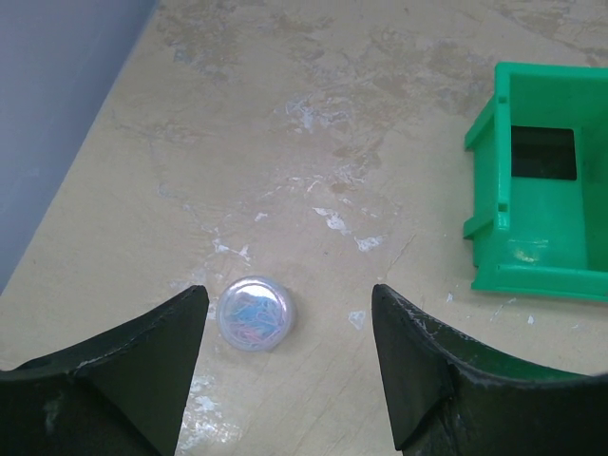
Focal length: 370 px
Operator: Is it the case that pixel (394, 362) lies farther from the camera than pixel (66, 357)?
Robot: yes
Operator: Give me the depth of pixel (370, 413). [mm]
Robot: 314 mm
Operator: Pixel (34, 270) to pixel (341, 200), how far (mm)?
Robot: 316 mm
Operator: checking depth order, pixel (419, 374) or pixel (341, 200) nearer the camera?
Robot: pixel (419, 374)
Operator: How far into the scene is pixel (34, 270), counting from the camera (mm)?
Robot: 368 mm
